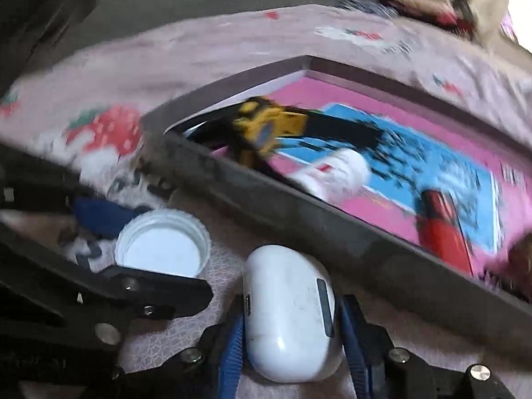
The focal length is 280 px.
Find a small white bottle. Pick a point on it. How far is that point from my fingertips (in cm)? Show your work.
Where the fingertips would meet: pixel (298, 307), depth ≈ 12.9 cm
Small white bottle: pixel (335, 178), depth ≈ 12.7 cm
Forward = object depth - fingertip depth = 12.7 - 12.9 = -0.2 cm
Right of the fingertips ≈ 1.7 cm
Down from the fingertips ≈ -6.1 cm
Total distance = √(forward² + right² + down²) = √((-0.2)² + 1.7² + (-6.1)²) = 6.3 cm
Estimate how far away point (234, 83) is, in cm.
21.3
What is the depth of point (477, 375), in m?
0.060
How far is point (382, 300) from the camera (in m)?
0.125
